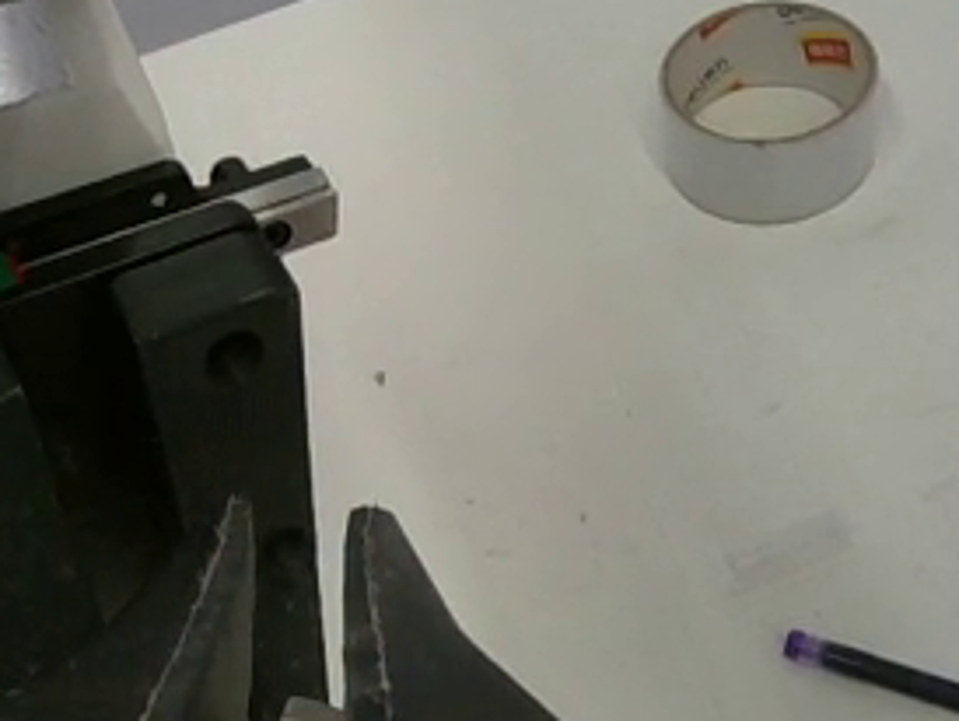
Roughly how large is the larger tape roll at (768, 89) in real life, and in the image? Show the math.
Actual size ≈ 8.3 cm
Opposite edges: (656, 113), (876, 113)
Size in pixels = 876 − 656 = 220 px
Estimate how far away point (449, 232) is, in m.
0.593
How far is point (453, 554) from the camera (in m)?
0.502
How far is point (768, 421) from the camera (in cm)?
50.3
